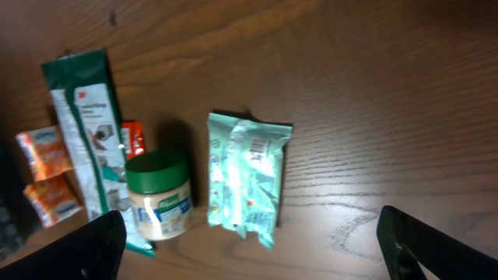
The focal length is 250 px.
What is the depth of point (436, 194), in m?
0.197
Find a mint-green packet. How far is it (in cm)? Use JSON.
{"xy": [247, 142], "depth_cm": 23.8}
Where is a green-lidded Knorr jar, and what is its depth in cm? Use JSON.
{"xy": [156, 169], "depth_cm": 25.2}
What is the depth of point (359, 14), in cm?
18.3
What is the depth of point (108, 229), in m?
0.084
